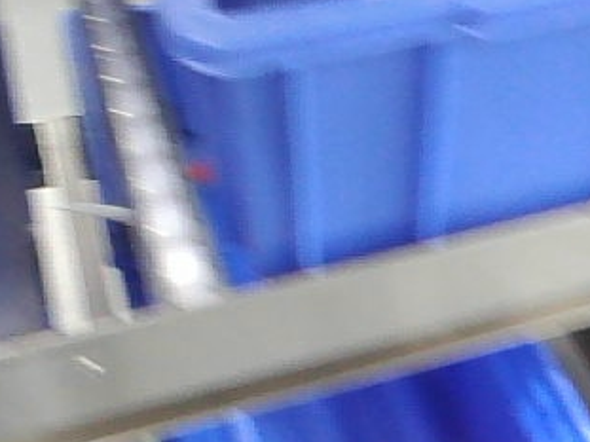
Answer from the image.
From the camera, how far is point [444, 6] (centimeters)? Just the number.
41.1
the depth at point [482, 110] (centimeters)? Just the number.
46.3
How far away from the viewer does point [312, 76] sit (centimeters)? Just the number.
42.3
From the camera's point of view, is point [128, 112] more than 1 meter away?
No
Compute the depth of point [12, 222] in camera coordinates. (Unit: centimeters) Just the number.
54.8
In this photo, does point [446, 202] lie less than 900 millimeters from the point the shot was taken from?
Yes
